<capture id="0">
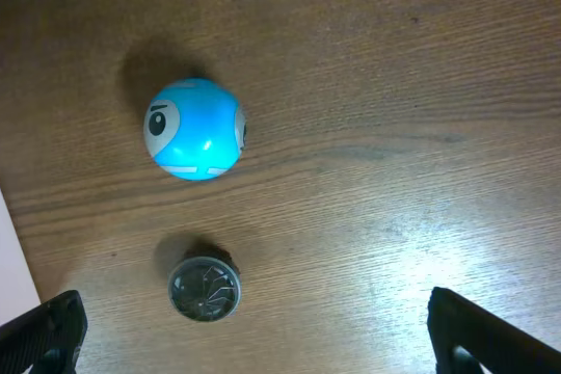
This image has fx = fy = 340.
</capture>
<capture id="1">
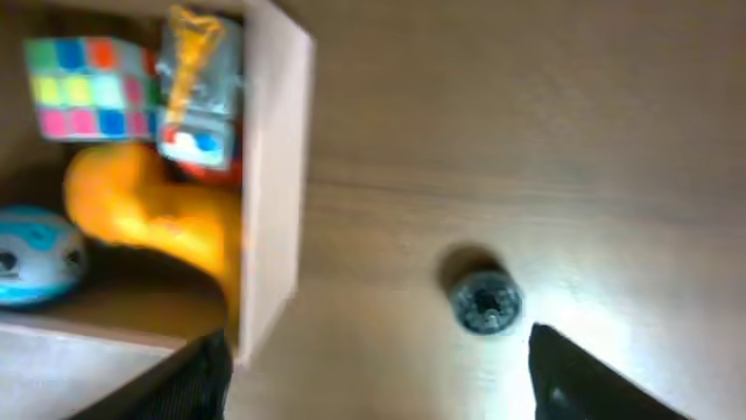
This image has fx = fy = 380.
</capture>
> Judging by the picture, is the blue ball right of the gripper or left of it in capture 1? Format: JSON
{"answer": "left"}
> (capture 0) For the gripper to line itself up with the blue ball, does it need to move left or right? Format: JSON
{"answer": "left"}
